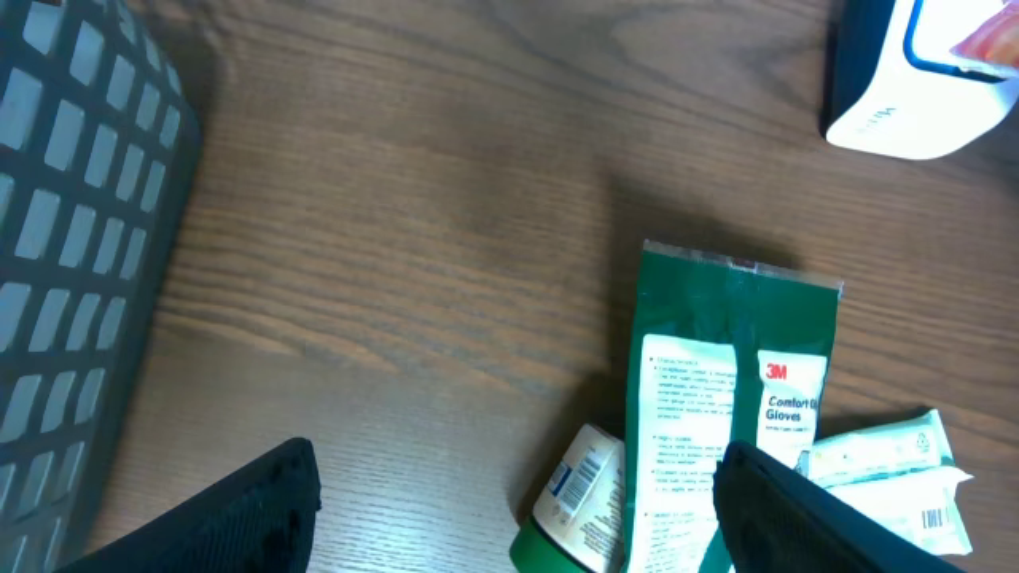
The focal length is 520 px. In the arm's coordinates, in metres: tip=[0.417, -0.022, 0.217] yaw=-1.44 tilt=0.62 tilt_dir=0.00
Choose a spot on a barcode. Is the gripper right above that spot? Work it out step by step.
Barcode: pixel (581, 479)
Spot straight below the gripper: (476, 400)
Error right in the picture ≈ 0.052 m
Error up in the picture ≈ -0.036 m
Picture right, in the arm's axes = (cos(yaw), sin(yaw)) = (cos(-1.44), sin(-1.44)) = (0.130, -0.991)
Picture up, in the arm's axes = (-sin(yaw), cos(yaw)) = (0.991, 0.130)
Move = error right · picture right + error up · picture up = 0.052 · (0.130, -0.991) + (-0.036) · (0.991, 0.130) = (-0.029, -0.056) m
Target = tip + move = (0.417, -0.022) + (-0.029, -0.056) = (0.388, -0.078) m
Length of the move = √((-0.029)² + (-0.056)²) = 0.063 m
Lined up (within 0.02 m)? 0.063 ≥ 0.02, so no
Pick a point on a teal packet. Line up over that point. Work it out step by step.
Teal packet: pixel (734, 317)
Spot straight below the gripper: (476, 400)
Error right in the picture ≈ 0.127 m
Error up in the picture ≈ 0.046 m
Picture right, in the arm's axes = (cos(yaw), sin(yaw)) = (cos(-1.44), sin(-1.44)) = (0.130, -0.991)
Picture up, in the arm's axes = (-sin(yaw), cos(yaw)) = (0.991, 0.130)
Move = error right · picture right + error up · picture up = 0.127 · (0.130, -0.991) + 0.046 · (0.991, 0.130) = (0.062, -0.120) m
Target = tip + move = (0.417, -0.022) + (0.062, -0.120) = (0.479, -0.142) m
Length of the move = √(0.062² + (-0.120)²) = 0.135 m
Lined up to begin with (within 0.02 m)? 0.135 ≥ 0.02, so no
